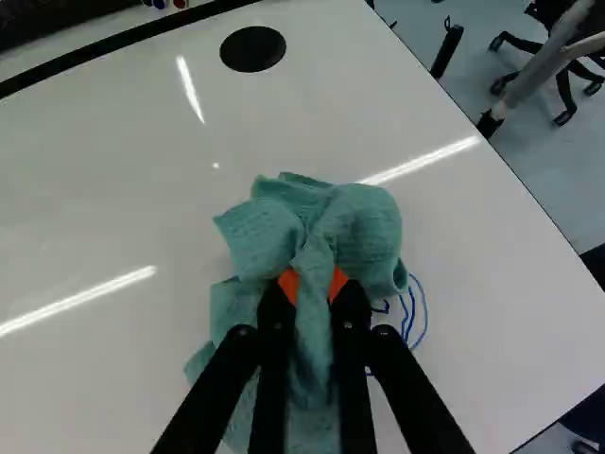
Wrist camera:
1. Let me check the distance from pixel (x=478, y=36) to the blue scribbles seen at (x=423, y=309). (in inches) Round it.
Looks like 85 in.
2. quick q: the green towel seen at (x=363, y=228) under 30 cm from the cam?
yes
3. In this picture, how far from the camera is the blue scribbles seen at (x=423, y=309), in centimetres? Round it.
About 20 cm.
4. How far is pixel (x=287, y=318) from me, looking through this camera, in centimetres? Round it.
The camera is 12 cm from pixel (x=287, y=318).
